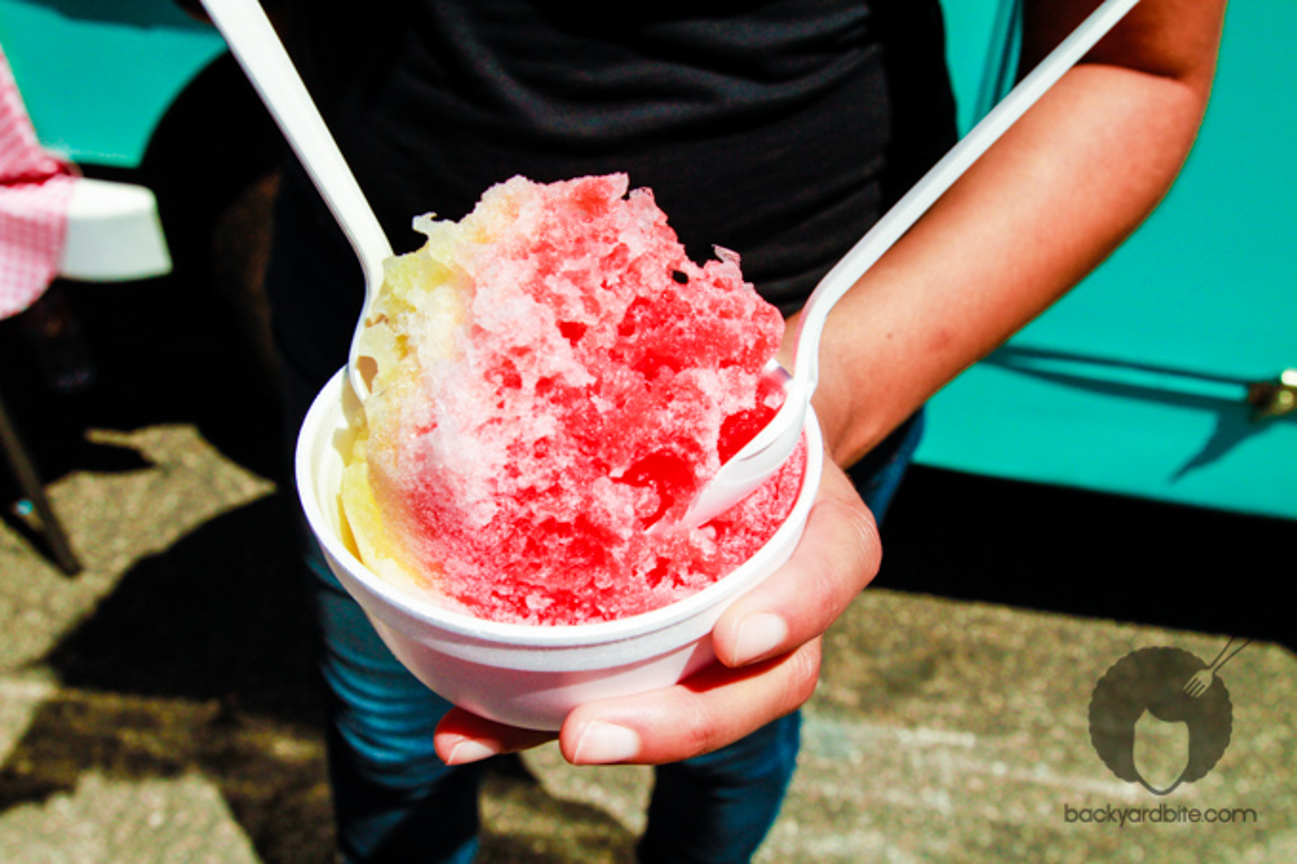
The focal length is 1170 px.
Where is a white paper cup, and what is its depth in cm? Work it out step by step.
Pixel: (521, 649)
Endpoints: (327, 557), (712, 653)
Apparent span = sqrt((712 - 327)^2 + (653 - 557)^2) = 397 px
Real span ≈ 8.7 cm
Depth = focal length * real span / apparent span = 1170 * 8.7 / 397 = 25.6 cm
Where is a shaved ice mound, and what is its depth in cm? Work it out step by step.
Pixel: (559, 409)
Endpoints: (475, 615), (651, 195)
Apparent span = sqrt((651 - 475)^2 + (615 - 195)^2) = 455 px
Real span ≈ 10.0 cm
Depth = focal length * real span / apparent span = 1170 * 10.0 / 455 = 25.7 cm
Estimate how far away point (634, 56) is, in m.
0.347
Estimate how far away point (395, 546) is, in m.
0.262
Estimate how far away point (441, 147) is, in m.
0.355
